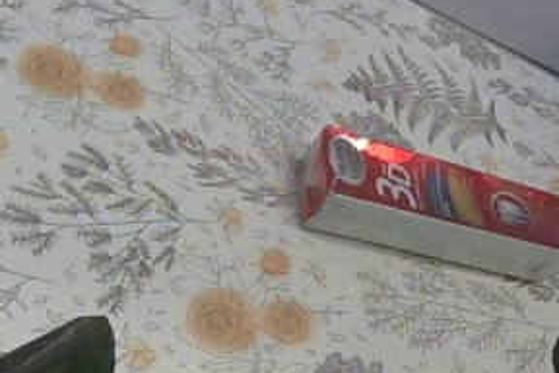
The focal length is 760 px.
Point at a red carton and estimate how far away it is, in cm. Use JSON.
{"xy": [445, 206], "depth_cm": 50.3}
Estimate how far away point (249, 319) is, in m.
0.433
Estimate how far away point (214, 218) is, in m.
0.457
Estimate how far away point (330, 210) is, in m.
0.474
